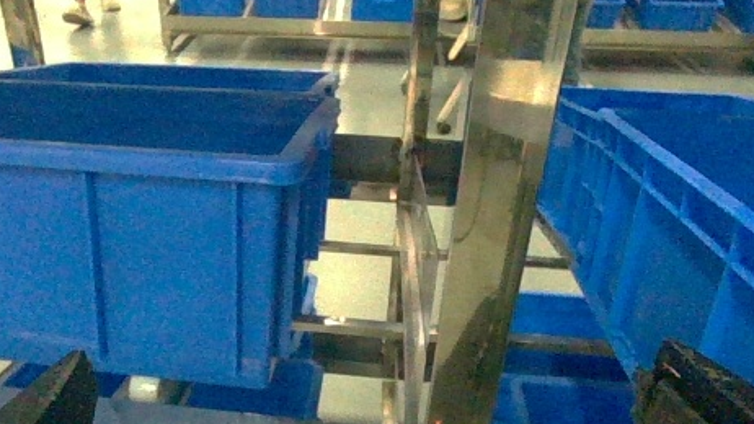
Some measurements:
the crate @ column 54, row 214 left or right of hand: Left
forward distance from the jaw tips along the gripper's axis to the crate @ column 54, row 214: 31.2 centimeters
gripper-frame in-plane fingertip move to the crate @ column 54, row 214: 17.9 centimeters left, then 14.7 centimeters down
